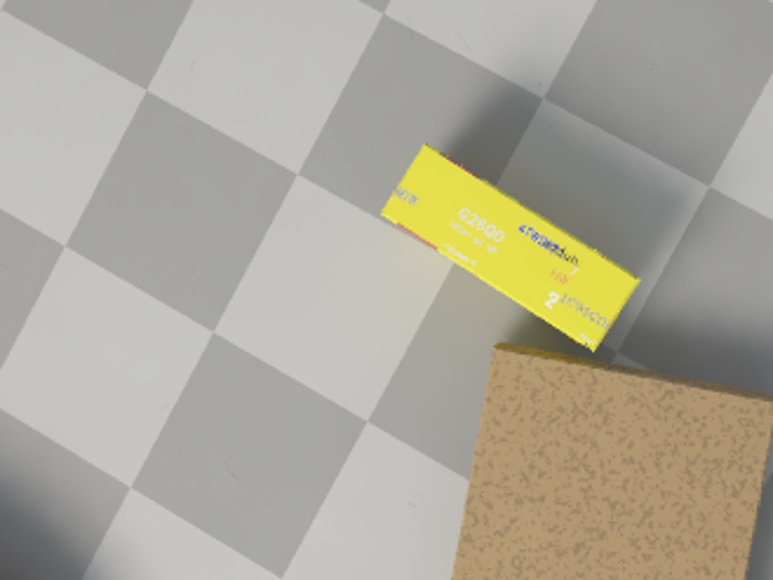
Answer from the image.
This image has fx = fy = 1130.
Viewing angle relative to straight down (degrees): 12 deg
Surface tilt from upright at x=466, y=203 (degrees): 90 deg
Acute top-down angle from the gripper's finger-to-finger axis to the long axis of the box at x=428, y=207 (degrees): 33 deg
